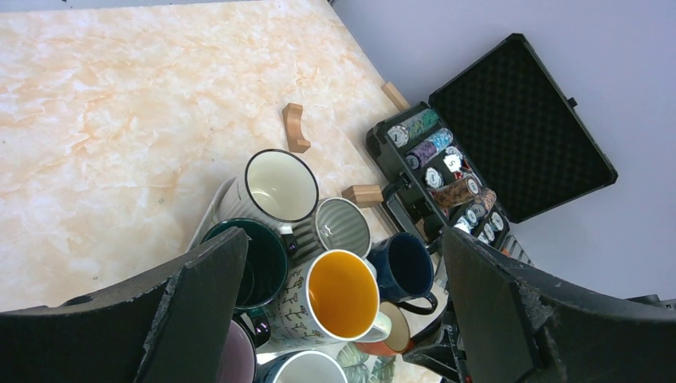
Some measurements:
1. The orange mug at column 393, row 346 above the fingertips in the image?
no
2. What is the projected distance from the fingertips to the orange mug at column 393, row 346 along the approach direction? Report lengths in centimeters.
4.9
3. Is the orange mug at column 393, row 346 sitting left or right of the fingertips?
right
